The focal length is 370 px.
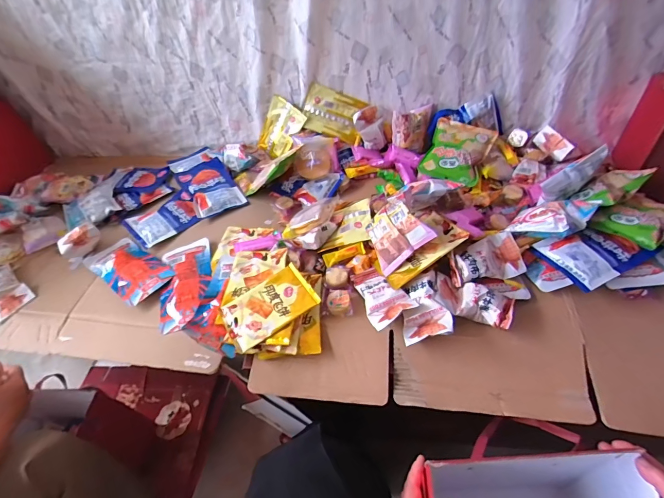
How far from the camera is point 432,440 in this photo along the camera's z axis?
865 millimetres

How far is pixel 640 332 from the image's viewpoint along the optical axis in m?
0.57

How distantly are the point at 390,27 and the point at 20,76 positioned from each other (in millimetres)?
902

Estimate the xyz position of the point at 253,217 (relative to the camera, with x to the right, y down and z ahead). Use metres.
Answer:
(-0.175, -0.071, 0.816)

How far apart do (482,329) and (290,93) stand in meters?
0.67

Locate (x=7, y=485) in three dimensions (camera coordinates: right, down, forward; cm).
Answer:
(-44.3, 32.3, 49.9)

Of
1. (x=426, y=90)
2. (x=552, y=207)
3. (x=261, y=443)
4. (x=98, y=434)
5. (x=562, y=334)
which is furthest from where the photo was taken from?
(x=261, y=443)

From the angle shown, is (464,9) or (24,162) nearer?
(464,9)

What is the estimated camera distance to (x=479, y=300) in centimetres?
56.0

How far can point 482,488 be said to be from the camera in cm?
62.0

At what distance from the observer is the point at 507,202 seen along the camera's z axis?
739mm

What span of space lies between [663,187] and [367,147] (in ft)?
2.02

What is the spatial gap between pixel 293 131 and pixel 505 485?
2.742 feet

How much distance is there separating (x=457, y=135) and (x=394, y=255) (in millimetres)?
355

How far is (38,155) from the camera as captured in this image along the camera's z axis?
1036 millimetres

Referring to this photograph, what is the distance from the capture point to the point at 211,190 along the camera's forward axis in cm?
85.4

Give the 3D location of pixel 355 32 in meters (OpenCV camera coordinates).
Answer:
(0.050, -0.450, 0.758)

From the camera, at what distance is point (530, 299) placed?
59.9 centimetres

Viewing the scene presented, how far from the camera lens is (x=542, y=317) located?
577 mm

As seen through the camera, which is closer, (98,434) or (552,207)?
(552,207)

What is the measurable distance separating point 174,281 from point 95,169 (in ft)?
2.07

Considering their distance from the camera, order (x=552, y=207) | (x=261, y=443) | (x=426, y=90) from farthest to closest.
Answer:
(x=261, y=443) → (x=426, y=90) → (x=552, y=207)

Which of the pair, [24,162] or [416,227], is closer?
[416,227]
